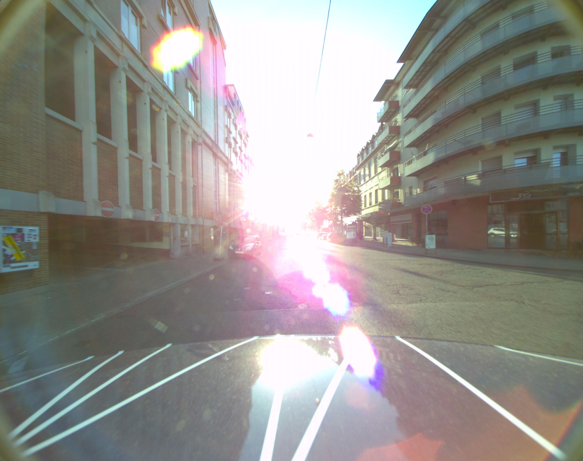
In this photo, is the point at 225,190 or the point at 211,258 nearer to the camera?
the point at 211,258

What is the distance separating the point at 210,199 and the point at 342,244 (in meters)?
17.2

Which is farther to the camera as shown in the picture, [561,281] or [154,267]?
[154,267]

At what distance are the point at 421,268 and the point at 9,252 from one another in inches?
513

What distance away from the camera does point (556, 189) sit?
11.0 m

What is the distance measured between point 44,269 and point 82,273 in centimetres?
307

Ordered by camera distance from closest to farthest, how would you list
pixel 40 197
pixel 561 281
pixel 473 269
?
pixel 40 197, pixel 561 281, pixel 473 269

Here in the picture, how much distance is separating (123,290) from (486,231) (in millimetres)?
19595

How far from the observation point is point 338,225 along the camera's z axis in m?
55.3

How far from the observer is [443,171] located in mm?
16363

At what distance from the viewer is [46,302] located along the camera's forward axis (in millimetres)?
5228

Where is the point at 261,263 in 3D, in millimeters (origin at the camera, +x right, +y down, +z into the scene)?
(-1794, 1726, 11624)

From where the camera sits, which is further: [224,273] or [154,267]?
[154,267]

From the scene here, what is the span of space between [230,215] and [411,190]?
18998 mm

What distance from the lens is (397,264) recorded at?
400 inches

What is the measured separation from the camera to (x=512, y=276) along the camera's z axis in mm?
7548

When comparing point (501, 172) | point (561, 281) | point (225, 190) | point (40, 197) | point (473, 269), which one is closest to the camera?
point (40, 197)

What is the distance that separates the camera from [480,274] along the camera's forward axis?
7906mm

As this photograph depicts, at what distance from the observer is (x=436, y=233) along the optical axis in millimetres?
17390

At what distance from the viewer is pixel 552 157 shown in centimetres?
1160

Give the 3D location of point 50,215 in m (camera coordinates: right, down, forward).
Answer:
(-6.41, -0.45, 5.42)

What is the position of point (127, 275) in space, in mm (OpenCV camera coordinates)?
(-6471, 1680, 8021)

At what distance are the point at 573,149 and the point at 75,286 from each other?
78.3 ft
